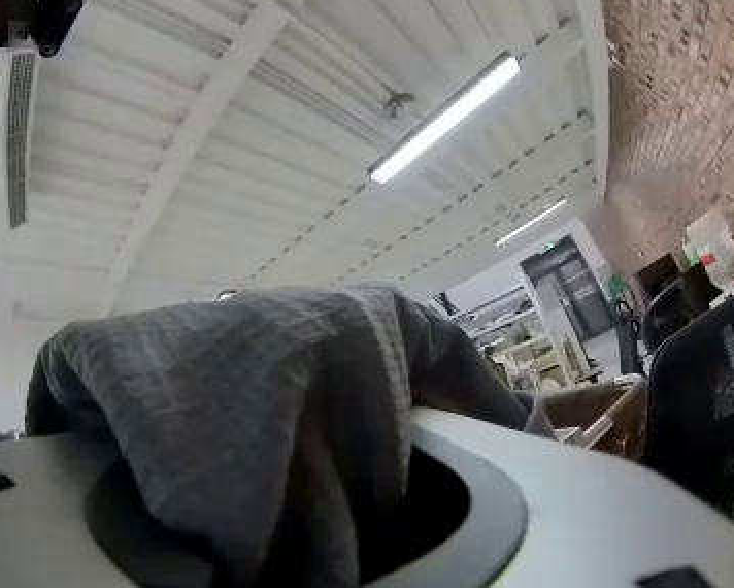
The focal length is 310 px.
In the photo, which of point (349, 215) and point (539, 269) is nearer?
point (349, 215)

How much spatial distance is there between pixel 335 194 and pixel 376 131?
0.83 metres

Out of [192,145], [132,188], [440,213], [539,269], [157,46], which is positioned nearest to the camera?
[157,46]

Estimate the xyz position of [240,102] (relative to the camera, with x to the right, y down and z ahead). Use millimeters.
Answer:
(-763, -1166, 1558)

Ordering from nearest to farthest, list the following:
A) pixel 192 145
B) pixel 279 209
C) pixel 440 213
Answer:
1. pixel 192 145
2. pixel 279 209
3. pixel 440 213

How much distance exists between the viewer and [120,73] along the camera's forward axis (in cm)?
105.2

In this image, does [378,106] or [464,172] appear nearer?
[378,106]

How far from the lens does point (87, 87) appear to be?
1022mm

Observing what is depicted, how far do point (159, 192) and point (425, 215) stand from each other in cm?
316.4

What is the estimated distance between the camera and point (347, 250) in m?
4.22

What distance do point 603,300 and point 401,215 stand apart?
13.553 feet

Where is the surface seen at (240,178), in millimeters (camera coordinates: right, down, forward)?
(-1005, -904, 2211)

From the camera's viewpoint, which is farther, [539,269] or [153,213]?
[539,269]

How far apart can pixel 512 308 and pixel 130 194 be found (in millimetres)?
5404

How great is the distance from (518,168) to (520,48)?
1.83 meters

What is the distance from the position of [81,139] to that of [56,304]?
3053 mm

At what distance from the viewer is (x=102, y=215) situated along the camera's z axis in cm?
195.2

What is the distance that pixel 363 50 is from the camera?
59.75 inches

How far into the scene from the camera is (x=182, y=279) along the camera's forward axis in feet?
11.36

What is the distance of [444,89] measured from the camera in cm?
203.7

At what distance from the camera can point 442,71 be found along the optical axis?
6.092 feet

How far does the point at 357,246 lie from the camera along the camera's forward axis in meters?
4.17

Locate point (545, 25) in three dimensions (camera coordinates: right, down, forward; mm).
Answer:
(1436, -1886, 1670)
